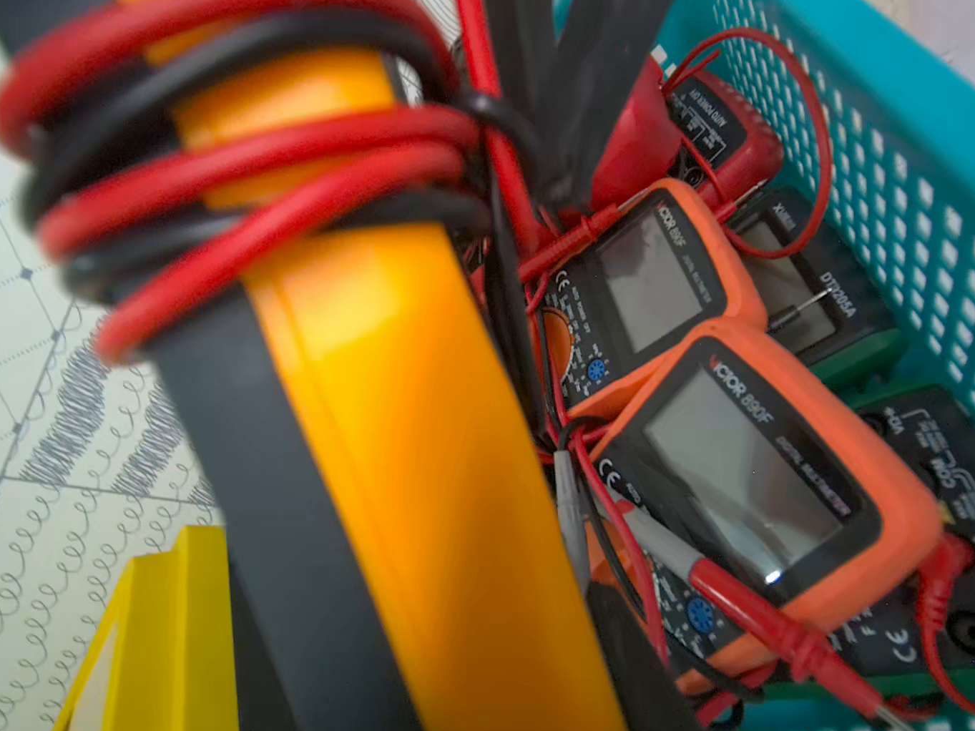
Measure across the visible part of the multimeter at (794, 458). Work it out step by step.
True size ≈ 5.6 cm
Endpoints: (712, 559), (841, 402)
Apparent size = √((841 − 712)² + (559 − 402)²) = 203 px
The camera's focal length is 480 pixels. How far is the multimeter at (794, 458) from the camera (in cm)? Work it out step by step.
Depth = focal length × true size / apparent size = 480 × 5.6 / 203 = 13.2 cm
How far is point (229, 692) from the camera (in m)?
0.241
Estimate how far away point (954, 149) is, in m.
0.109
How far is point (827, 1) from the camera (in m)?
0.145
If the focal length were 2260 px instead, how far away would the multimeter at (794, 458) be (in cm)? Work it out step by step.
Depth = focal length × true size / apparent size = 2260 × 5.6 / 203 = 62.3 cm
